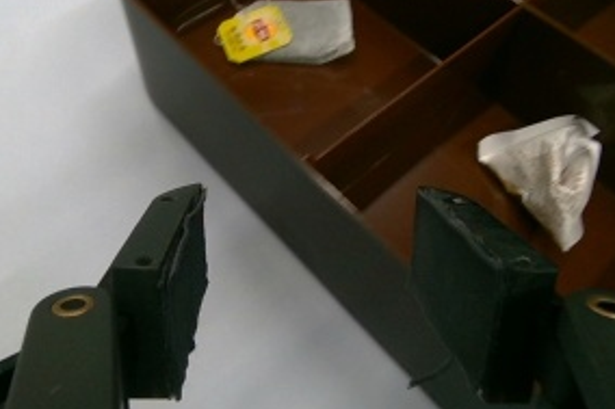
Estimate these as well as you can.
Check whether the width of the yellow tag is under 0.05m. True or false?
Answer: True.
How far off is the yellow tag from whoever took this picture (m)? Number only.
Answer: 0.228
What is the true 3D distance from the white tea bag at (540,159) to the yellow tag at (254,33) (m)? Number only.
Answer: 0.138
